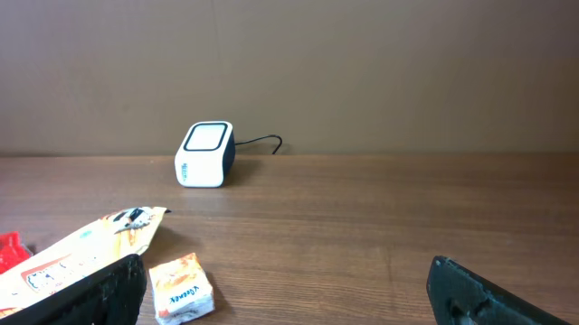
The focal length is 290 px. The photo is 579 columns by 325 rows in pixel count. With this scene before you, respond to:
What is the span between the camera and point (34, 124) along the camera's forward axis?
2.323ft

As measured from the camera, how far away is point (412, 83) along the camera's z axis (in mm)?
553

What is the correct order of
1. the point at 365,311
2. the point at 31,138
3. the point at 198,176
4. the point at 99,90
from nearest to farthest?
the point at 365,311, the point at 198,176, the point at 99,90, the point at 31,138

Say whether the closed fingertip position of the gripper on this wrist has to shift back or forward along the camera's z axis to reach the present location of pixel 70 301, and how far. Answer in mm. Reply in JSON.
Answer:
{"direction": "back", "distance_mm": 31}

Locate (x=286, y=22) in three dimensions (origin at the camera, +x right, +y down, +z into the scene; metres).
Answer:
(-0.001, -0.257, 0.539)

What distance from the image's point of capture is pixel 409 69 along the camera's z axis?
54.4 centimetres

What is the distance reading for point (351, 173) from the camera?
539mm

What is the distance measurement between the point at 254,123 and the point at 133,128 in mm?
291

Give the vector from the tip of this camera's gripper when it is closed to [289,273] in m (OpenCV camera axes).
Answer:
(0.004, 0.093, 0.239)

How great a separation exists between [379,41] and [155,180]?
0.496 m

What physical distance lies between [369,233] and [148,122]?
1.771 feet

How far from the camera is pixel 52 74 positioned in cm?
64.7

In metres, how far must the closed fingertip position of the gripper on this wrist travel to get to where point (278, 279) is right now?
0.253

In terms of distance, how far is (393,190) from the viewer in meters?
0.478

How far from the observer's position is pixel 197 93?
2.039 feet

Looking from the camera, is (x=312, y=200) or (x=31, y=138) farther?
(x=31, y=138)

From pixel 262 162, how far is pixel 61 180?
0.418 meters

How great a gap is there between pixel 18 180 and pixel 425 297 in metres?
0.782

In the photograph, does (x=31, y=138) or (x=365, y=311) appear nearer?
(x=365, y=311)

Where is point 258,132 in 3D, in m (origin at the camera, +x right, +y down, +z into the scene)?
(-0.062, -0.064, 0.640)

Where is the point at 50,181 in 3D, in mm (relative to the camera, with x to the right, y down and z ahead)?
(-484, 42, 594)

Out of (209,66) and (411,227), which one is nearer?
(411,227)

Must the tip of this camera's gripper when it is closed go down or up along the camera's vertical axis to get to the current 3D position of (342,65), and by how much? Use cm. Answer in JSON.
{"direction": "up", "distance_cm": 21.8}

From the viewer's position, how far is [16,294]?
29.4 cm

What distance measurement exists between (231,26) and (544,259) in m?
0.586

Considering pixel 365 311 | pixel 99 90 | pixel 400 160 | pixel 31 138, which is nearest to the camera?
pixel 365 311

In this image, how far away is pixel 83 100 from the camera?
2.182 feet
